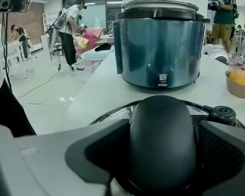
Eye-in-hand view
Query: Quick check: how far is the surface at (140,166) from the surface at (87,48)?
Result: Around 3.11 metres, point to point.
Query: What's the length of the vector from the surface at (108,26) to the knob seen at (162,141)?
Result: Best guess: 6.22 metres.
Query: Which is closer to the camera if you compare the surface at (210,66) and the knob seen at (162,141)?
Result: Going with the knob seen at (162,141).
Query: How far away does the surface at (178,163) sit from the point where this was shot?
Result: It's roughly 0.08 metres from the lens.
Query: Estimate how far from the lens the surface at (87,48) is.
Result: The depth is 2.78 metres.
